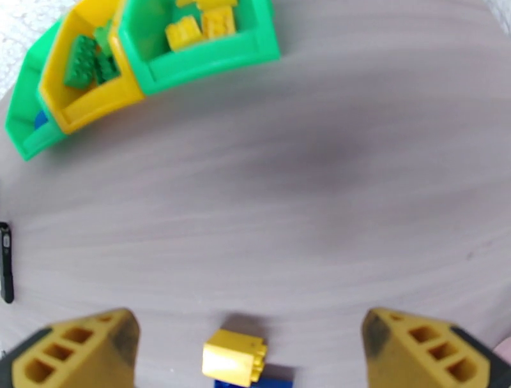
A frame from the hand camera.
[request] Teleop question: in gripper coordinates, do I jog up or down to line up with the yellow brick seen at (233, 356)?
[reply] Down.
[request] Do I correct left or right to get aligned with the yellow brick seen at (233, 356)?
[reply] Left.
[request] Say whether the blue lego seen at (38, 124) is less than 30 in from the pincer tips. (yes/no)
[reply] Yes.
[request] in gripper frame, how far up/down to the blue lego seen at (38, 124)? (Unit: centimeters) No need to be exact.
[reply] 5 cm up.
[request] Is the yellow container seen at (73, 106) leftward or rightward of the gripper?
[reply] Left.
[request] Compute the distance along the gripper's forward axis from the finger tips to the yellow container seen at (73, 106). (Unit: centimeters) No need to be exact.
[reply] ~17 cm.
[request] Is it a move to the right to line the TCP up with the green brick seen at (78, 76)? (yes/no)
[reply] No.
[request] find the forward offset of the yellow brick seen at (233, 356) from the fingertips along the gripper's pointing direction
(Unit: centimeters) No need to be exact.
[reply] ~4 cm.
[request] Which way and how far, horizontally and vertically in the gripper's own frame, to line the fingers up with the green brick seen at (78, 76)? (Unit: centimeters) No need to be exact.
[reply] 19 cm left / 10 cm up.
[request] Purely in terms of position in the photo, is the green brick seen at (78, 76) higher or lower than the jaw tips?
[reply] Higher.
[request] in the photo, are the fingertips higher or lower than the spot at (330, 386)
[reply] Higher.
